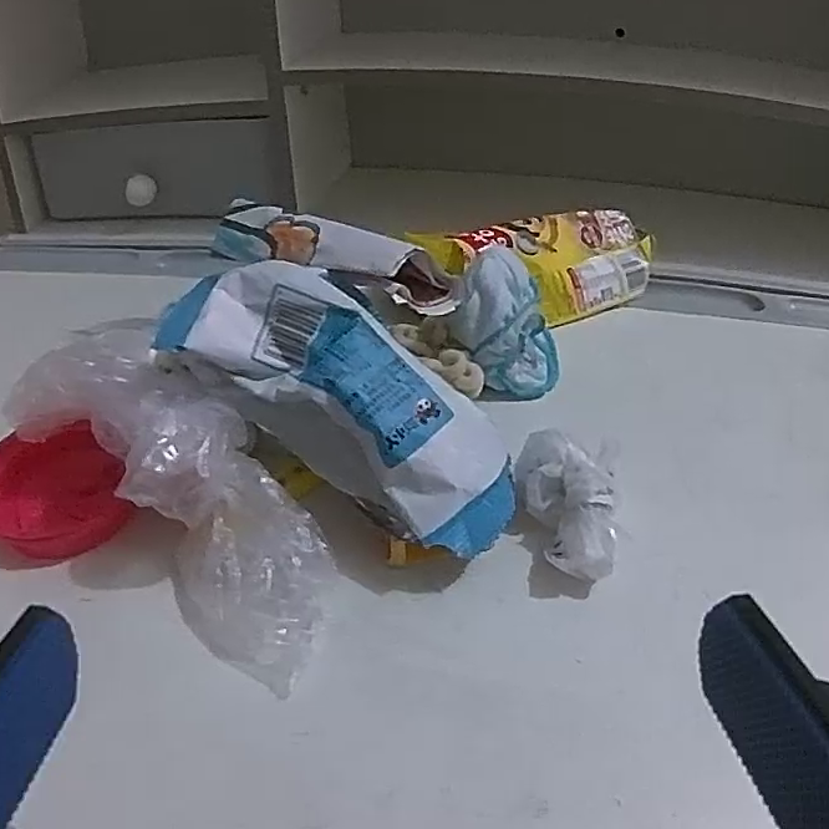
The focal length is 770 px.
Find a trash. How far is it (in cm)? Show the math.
Pixel: (568, 492)
Opposite edges: (565, 433), (565, 571)
Span in pixels = 571 - 433 = 138 px
Real span ≈ 5.7 cm
Distance from the camera = focal length × real span / span in pixels = 770 × 5.7 / 138 = 31.8 cm
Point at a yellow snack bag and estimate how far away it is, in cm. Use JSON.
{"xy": [581, 257], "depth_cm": 44.5}
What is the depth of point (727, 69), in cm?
48.4
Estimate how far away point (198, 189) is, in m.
0.57
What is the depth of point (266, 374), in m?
0.30
